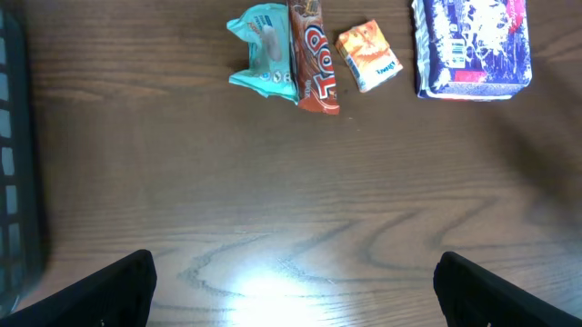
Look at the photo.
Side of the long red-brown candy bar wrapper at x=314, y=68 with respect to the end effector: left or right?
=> Right
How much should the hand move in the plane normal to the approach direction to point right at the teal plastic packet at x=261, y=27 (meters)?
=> Left 0.035 m, up 0.065 m
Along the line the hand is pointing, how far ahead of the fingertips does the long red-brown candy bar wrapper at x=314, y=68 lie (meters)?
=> ~0.276 m
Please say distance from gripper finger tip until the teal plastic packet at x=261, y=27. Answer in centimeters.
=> ~29.6 cm
